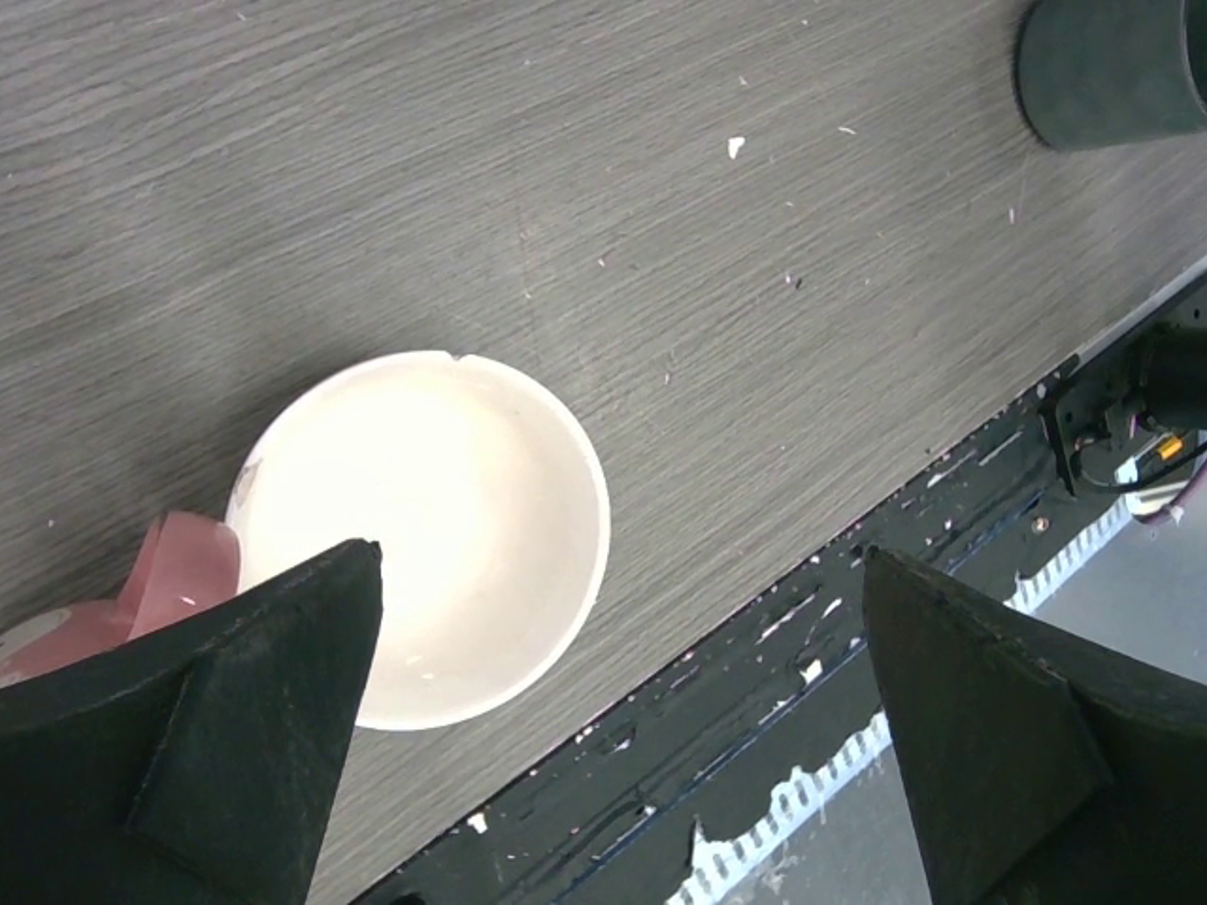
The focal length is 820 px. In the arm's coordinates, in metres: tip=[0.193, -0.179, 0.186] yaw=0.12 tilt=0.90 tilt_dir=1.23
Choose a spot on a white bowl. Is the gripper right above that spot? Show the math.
White bowl: pixel (425, 457)
Spot straight below the gripper: (408, 471)
Error right in the picture ≈ 0.005 m
Error up in the picture ≈ 0.005 m
Picture right, in the arm's axes = (cos(yaw), sin(yaw)) = (cos(0.12), sin(0.12)) = (0.993, 0.120)
Picture up, in the arm's axes = (-sin(yaw), cos(yaw)) = (-0.120, 0.993)
Move = error right × picture right + error up × picture up = 0.005 × (0.993, 0.120) + 0.005 × (-0.120, 0.993) = (0.004, 0.006) m
Target = tip + move = (0.193, -0.179) + (0.004, 0.006) = (0.197, -0.173) m
Length of the move = √(0.004² + 0.006²) = 0.007 m
Lined up (within 0.02 m)? 0.007 < 0.02, so yes
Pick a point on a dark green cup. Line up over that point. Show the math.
Dark green cup: pixel (1141, 70)
Spot straight below the gripper: (408, 471)
Error right in the picture ≈ 0.320 m
Error up in the picture ≈ 0.174 m
Picture right, in the arm's axes = (cos(yaw), sin(yaw)) = (cos(0.12), sin(0.12)) = (0.993, 0.120)
Picture up, in the arm's axes = (-sin(yaw), cos(yaw)) = (-0.120, 0.993)
Move = error right × picture right + error up × picture up = 0.320 × (0.993, 0.120) + 0.174 × (-0.120, 0.993) = (0.297, 0.211) m
Target = tip + move = (0.193, -0.179) + (0.297, 0.211) = (0.490, 0.032) m
Length of the move = √(0.297² + 0.211²) = 0.364 m
Already lined up (within 0.02 m)? 0.364 ≥ 0.02, so no
